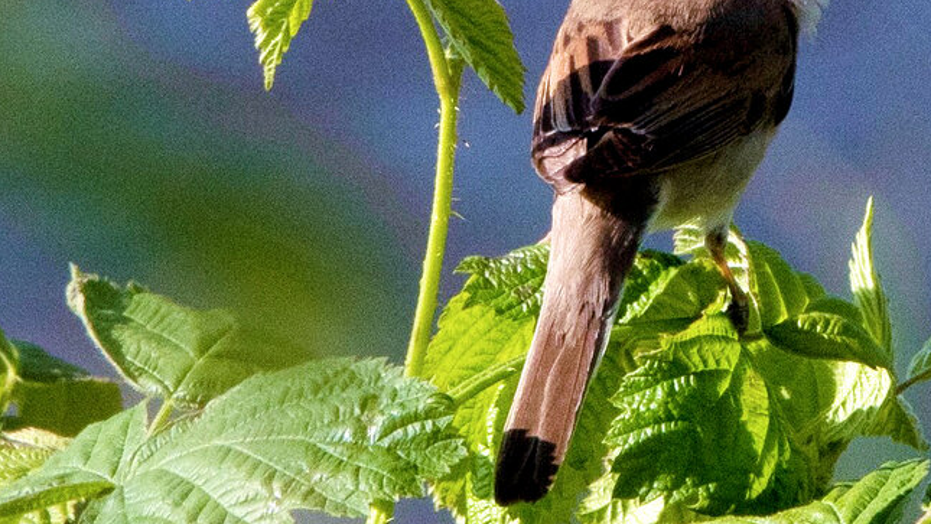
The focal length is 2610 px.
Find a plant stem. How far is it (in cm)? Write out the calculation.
Position in the image: (439, 198)
Edge pixels: (417, 374), (432, 20)
Apparent size = sqrt((432 - 417)^2 + (374 - 20)^2) = 354 px
True size: about 6.3 cm
Depth = focal length * true size / apparent size = 2610 * 6.3 / 354 = 46.4 cm
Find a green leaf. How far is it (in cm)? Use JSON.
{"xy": [235, 472], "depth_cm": 42.7}
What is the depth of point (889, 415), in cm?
48.9
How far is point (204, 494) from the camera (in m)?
0.426
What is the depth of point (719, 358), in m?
0.485
